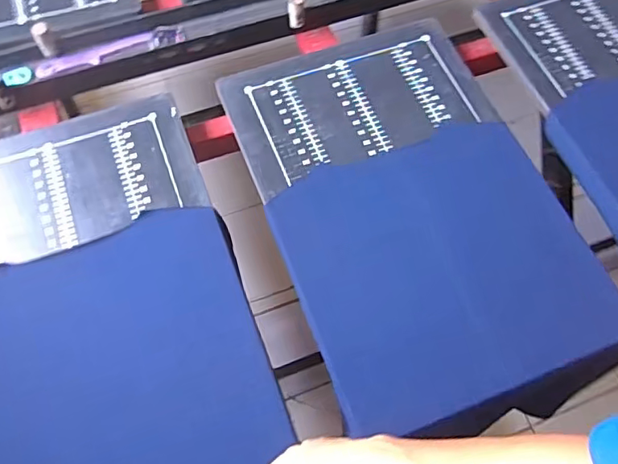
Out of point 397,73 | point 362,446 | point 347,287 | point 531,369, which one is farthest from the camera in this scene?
point 397,73

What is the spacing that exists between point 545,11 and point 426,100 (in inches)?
13.10

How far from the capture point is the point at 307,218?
2.569 ft

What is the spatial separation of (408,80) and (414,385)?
0.498 meters

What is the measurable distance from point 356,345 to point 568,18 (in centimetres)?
73.7

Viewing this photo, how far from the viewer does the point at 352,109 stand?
864 millimetres

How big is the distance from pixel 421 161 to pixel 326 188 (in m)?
0.152

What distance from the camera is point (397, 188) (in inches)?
31.71

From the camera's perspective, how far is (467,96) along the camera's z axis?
88.6cm

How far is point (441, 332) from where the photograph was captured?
0.722 meters

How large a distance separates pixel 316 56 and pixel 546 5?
457 mm

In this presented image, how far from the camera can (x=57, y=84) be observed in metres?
0.858

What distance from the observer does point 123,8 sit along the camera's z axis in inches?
38.21

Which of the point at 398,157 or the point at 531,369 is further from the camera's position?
the point at 398,157

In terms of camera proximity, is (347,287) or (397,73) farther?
(397,73)

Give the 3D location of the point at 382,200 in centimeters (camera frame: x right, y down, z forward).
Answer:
(11.0, -4.6, 79.9)

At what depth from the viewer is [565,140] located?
33.99 inches

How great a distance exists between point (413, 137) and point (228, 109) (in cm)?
29.8

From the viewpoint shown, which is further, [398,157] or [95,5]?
[95,5]

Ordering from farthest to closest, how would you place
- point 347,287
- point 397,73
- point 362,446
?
point 397,73, point 347,287, point 362,446

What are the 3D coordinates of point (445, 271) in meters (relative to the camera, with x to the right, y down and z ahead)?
(0.192, 0.056, 0.752)

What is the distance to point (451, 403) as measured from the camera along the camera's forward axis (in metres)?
0.684

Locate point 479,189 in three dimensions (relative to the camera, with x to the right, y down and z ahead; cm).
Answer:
(24.9, -6.2, 78.1)
